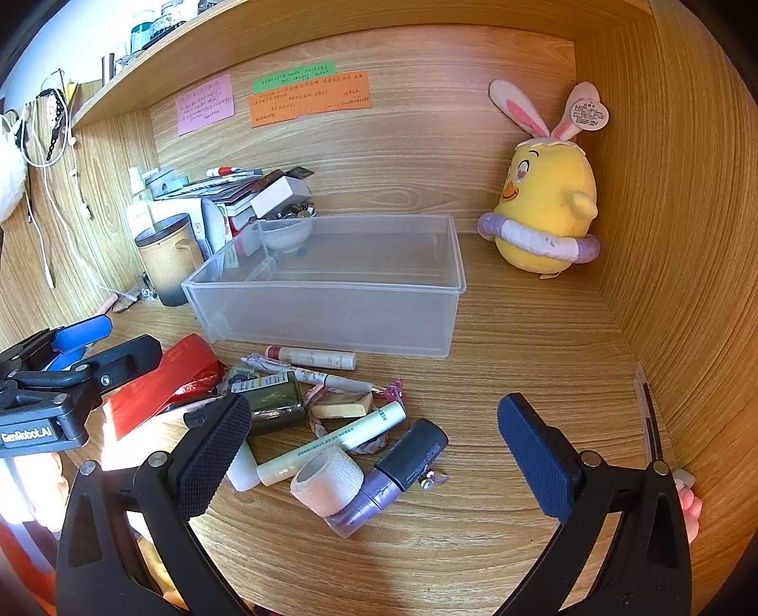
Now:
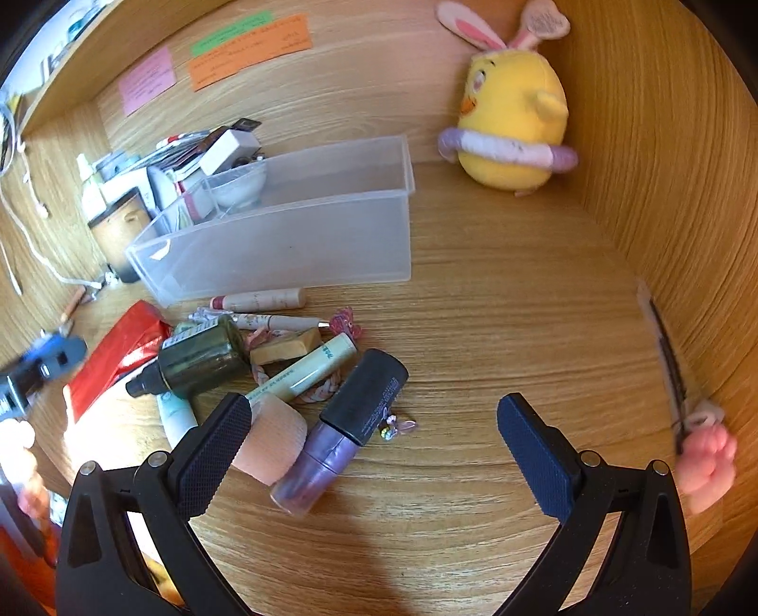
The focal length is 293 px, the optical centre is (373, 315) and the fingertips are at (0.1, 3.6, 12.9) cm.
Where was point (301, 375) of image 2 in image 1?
[359, 433]
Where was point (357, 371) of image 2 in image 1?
[409, 435]
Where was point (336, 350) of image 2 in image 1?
[391, 416]
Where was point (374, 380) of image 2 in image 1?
[422, 443]
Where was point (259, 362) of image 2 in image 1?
[318, 416]
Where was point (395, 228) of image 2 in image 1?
[443, 316]
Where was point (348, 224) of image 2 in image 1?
[406, 308]
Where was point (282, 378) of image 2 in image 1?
[344, 434]
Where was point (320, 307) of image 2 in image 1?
[369, 371]
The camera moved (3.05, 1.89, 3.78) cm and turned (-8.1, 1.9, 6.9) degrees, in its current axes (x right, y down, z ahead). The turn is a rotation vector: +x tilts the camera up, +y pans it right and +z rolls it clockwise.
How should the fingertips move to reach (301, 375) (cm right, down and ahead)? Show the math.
Match in image 1: (359, 433)
Lens distortion: small
Without the rotation = (359, 433) rotated by (8.1, -1.9, -6.9) degrees = (361, 389)
Shift in x = 361 - 301 = 60 px
Pixels from centre = 361 - 373 = -12 px
Depth = (focal length · move right - pixels from centre · move ahead) / shift = (293 · 3.05 - (-12) · 3.78) / 60 = (893.65 - (-45.36)) / 60 = 939.01 / 60 = 15.7 cm
Right of the camera ≈ -4.0 cm
Down from the camera ≈ 3.3 cm
From the fingertips = (right, down, depth) - fingertips = (-4.0, 3.3, 15.7) - (0.1, 3.6, 12.9) = (-4.1, -0.3, 2.8) cm
Between the fingers? no
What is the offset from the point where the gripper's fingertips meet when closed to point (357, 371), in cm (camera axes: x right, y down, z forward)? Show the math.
Match in image 1: (409, 435)
Lens distortion: small
Without the rotation = (409, 435) rotated by (8.1, -1.9, -6.9) degrees = (409, 384)
Shift in x = 409 - 357 = 52 px
Pixels from centre = 409 - 373 = 36 px
Depth = (focal length · move right - pixels from centre · move ahead) / shift = (293 · 3.05 - 36 · 3.78) / 52 = (893.65 - 136.08) / 52 = 757.57 / 52 = 14.6 cm
Right of the camera = (x - centre x) · depth / focal length = (357 - 373) · 14.6 / 293 = -0.8 cm
Down from the camera = (y - centre y) · depth / focal length = (371 - 315) · 14.6 / 293 = 2.8 cm
From the fingertips = (right, down, depth) - fingertips = (-0.8, 2.8, 14.6) - (0.1, 3.6, 12.9) = (-0.9, -0.8, 1.7) cm
Between the fingers? no
